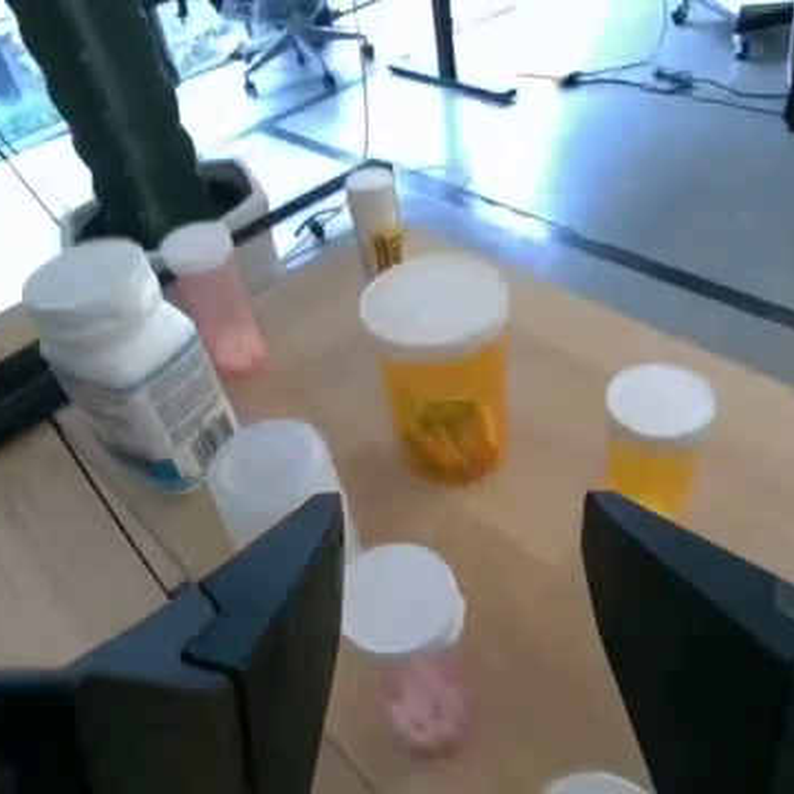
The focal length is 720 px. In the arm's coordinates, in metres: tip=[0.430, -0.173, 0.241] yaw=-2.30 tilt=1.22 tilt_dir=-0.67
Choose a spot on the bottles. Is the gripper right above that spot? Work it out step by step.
Bottles: pixel (446, 378)
Where the gripper would land: (510, 781)
Error right in the picture ≈ -0.007 m
Error up in the picture ≈ 0.093 m
Picture right, in the arm's axes = (cos(yaw), sin(yaw)) = (cos(-2.30), sin(-2.30)) = (-0.666, -0.746)
Picture up, in the arm's axes = (-sin(yaw), cos(yaw)) = (0.746, -0.666)
Move = error right × picture right + error up × picture up = -0.007 × (-0.666, -0.746) + 0.093 × (0.746, -0.666) = (0.074, -0.057) m
New position = tip + move = (0.430, -0.173) + (0.074, -0.057) = (0.504, -0.230) m
Length of the move = √(0.074² + (-0.057)²) = 0.093 m
Lined up (within 0.02 m)? 0.093 ≥ 0.02, so no
